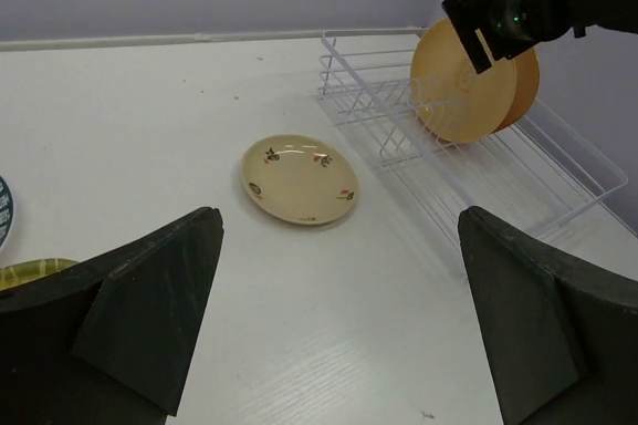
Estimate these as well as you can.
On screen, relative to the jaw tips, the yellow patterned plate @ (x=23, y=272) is lower.
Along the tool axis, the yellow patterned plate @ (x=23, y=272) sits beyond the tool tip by 6.4 cm.
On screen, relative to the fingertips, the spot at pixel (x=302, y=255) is lower.
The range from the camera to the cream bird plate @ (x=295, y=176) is 55.9 cm.
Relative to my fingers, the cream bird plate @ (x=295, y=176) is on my left.
